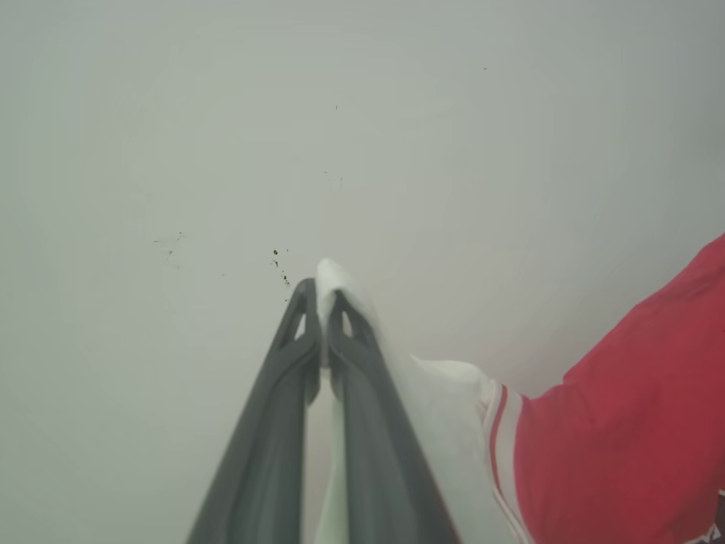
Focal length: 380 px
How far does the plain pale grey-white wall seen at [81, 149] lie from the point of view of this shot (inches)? 12.6in
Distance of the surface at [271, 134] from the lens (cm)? 34.9cm
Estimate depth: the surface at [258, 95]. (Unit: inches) 13.5in
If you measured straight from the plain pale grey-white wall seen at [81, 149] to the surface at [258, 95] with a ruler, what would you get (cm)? 16.9cm
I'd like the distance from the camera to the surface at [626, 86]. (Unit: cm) 39.3cm
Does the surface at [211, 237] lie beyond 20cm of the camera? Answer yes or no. yes
